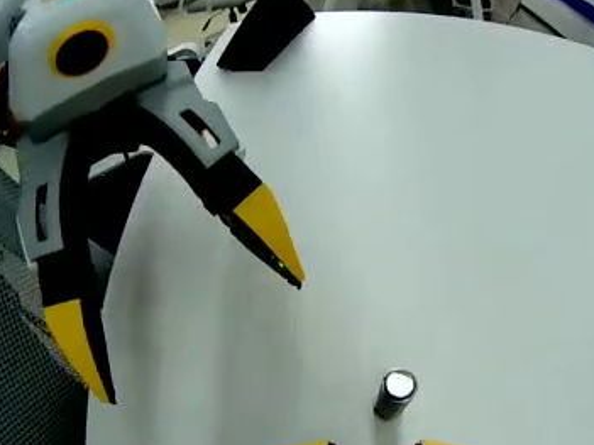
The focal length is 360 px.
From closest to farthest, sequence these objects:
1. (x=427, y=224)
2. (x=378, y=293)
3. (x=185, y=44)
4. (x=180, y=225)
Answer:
(x=378, y=293), (x=427, y=224), (x=180, y=225), (x=185, y=44)

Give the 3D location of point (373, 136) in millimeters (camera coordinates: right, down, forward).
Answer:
(67, -81, 319)

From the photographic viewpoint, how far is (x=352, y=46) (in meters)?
0.458

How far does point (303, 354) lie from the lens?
0.201 metres

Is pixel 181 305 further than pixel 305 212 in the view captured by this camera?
No

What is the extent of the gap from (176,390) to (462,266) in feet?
0.674

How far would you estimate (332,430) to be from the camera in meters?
0.170

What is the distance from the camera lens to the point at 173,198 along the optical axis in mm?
302

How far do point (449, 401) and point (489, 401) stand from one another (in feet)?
0.083

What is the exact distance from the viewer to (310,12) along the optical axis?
54.4 cm

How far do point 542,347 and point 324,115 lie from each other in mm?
283

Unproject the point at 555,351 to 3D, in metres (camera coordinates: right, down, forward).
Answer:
(0.163, 0.079, 0.172)

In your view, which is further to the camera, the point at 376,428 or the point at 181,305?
the point at 181,305

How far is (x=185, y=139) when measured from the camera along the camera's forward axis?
15.7 cm

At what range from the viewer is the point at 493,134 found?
0.310 metres

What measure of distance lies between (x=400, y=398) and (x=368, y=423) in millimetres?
55

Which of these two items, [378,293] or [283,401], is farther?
[378,293]

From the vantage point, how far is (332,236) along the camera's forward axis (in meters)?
0.252

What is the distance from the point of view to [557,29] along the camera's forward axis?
234.3cm

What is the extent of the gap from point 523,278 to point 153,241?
0.282m

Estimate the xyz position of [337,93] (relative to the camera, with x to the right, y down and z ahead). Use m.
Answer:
(0.039, -0.142, 0.374)

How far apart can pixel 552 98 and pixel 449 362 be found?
1.263ft

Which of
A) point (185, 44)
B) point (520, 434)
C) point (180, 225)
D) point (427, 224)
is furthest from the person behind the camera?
point (185, 44)
